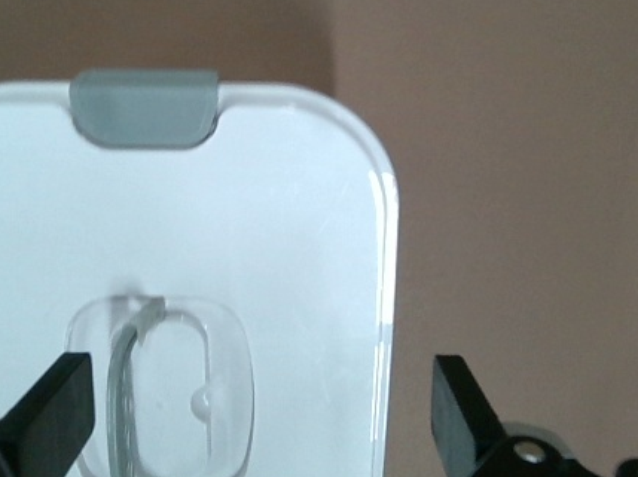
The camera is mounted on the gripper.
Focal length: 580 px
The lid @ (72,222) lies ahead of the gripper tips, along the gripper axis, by 11.3 cm.
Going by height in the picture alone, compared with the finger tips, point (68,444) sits lower.
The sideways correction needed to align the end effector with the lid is 9.8 cm left.
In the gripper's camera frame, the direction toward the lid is up.
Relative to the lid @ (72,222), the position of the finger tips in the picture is lower.
